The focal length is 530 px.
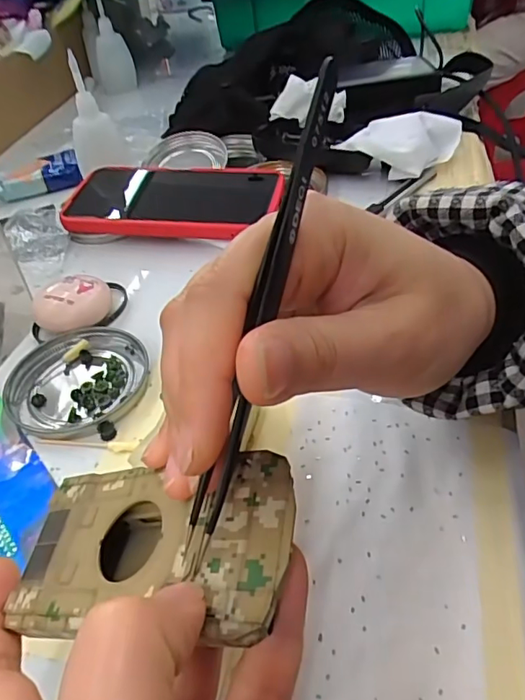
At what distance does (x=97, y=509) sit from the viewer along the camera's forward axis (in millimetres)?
175

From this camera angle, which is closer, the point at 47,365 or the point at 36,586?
the point at 36,586

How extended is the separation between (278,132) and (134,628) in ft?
1.52

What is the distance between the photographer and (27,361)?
320 millimetres

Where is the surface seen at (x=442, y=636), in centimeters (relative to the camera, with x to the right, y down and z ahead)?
(6.6, 10.5, 19.5)

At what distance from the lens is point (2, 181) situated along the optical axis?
476 mm

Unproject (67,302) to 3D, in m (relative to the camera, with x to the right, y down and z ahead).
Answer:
(-0.121, -0.030, 0.329)

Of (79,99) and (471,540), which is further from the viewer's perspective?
(79,99)

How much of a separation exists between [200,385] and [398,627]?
136mm

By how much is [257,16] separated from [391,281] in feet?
2.15

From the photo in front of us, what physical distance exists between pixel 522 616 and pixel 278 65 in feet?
2.13

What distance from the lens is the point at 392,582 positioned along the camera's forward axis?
0.693 ft

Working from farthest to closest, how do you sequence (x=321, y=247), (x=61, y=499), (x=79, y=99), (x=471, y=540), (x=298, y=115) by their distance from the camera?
1. (x=298, y=115)
2. (x=79, y=99)
3. (x=471, y=540)
4. (x=61, y=499)
5. (x=321, y=247)

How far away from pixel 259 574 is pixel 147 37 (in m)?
0.95

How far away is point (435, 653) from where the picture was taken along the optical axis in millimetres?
192

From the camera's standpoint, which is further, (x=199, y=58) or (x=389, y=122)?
(x=199, y=58)

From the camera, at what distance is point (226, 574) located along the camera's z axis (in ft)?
0.44

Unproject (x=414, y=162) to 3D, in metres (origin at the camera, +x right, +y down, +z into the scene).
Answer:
(0.119, -0.147, 0.417)

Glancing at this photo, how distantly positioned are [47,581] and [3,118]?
547 millimetres

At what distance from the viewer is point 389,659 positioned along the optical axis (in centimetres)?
19.2

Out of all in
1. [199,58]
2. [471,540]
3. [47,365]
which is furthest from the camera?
[199,58]

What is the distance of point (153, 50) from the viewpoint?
2.935 feet

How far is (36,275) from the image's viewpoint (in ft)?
1.27
